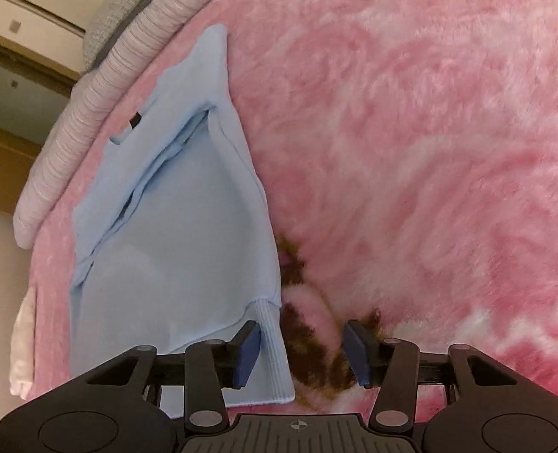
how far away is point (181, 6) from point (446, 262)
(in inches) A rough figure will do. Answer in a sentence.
That's roughly 28 inches.
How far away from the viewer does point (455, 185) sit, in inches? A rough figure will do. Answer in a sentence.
Point (455, 185) sits about 6 inches away.
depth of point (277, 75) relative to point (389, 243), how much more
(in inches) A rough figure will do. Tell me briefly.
Something like 5 inches.
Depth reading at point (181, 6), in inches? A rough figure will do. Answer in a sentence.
I'd estimate 22 inches.
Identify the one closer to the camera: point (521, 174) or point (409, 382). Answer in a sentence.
Point (409, 382) is nearer the lens.
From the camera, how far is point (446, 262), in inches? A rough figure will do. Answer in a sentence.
It's about 5 inches away.
